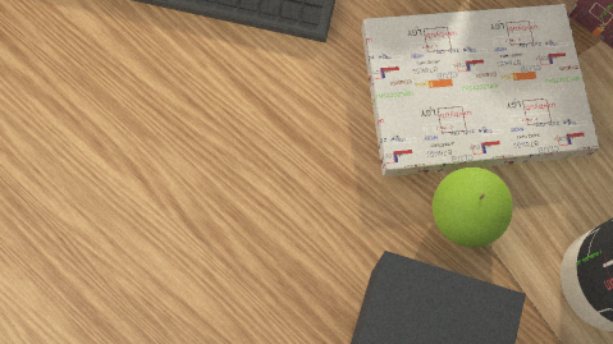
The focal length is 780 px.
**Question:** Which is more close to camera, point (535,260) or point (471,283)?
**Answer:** Of point (471,283) and point (535,260), the one nearer the lens is point (471,283).

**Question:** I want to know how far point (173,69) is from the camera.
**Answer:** The range from the camera to point (173,69) is 0.704m.

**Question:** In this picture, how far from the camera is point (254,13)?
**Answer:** The depth of point (254,13) is 0.707m.

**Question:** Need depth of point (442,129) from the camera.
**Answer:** Judging by eye, point (442,129) is 0.667m from the camera.

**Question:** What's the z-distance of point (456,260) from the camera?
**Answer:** The photo places point (456,260) at a depth of 0.661m.

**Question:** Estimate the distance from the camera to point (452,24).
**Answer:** Relative to the camera, point (452,24) sits at a depth of 0.696m.

